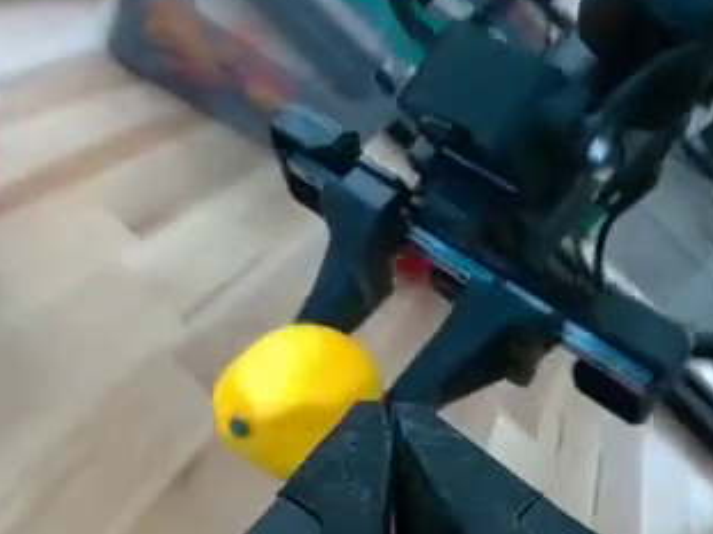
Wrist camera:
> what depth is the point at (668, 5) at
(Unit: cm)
Roughly 23.4 centimetres from the viewpoint.
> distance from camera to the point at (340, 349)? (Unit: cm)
Close to 26.3 centimetres.
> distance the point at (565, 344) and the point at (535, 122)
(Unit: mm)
That's roughly 75 millimetres.
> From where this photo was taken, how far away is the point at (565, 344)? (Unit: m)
I'd say 0.253 metres.
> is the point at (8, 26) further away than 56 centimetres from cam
No
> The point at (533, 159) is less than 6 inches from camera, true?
No
